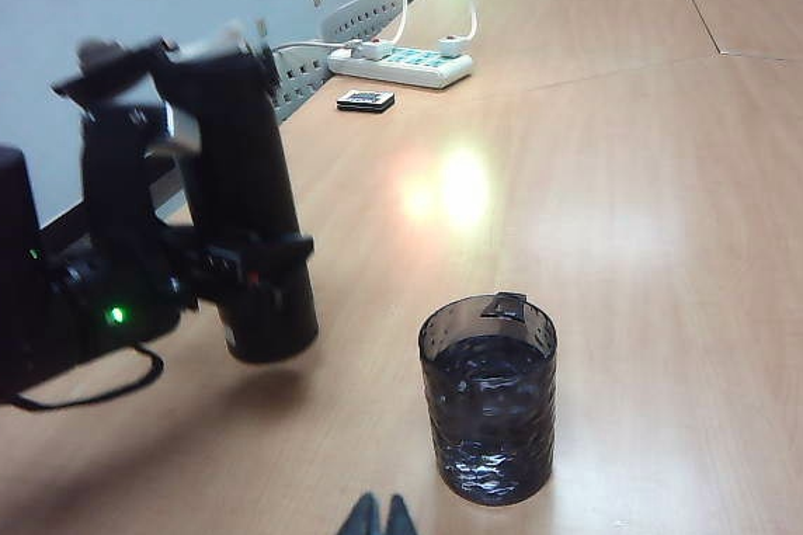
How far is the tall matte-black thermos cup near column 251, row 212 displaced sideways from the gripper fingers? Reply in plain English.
The horizontal offset in the image from the tool tip to the tall matte-black thermos cup near column 251, row 212 is 11.2 cm left.
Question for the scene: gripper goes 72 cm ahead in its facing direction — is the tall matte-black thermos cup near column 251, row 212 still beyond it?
No
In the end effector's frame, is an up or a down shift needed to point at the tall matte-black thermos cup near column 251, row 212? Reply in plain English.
In the gripper's frame, pointing straight at the tall matte-black thermos cup near column 251, row 212 requires the gripper to move down.
